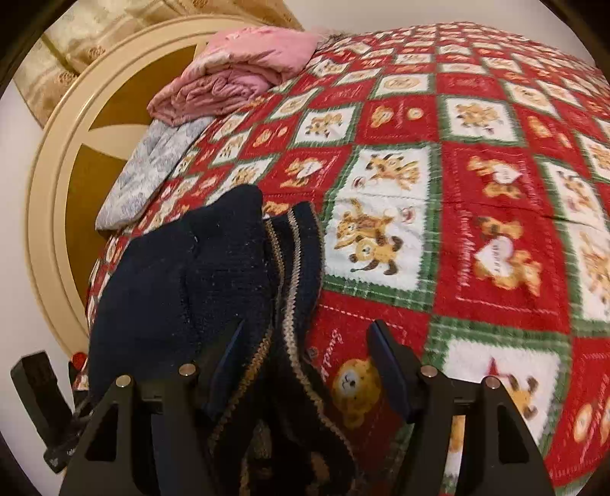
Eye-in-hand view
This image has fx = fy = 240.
1. Of the two, the spot at pixel [327, 326] and the spot at pixel [330, 110], which is closest to the camera?
spot at pixel [327, 326]
2. How far away does the spot at pixel [202, 405] sit from the point where this was shot (meters)? Leave out the unit.
0.060
3. The bed blanket at pixel [477, 214] is how far from the spot at pixel [330, 110] (meters)? Leave out the unit.
0.242
4. Please compare the bed blanket at pixel [477, 214] and the spot at pixel [396, 167] and say which is nearer to the camera.
bed blanket at pixel [477, 214]
5. What depth does the camera see the spot at pixel [466, 183] at (meters)? Leave out the unit.
0.136
6. How far away from the viewer does the spot at pixel [446, 221] sit (meters)? Leave out the unit.
0.132
7. the camera and the spot at pixel [449, 269] less than 0.2 m apart? True or false?
true
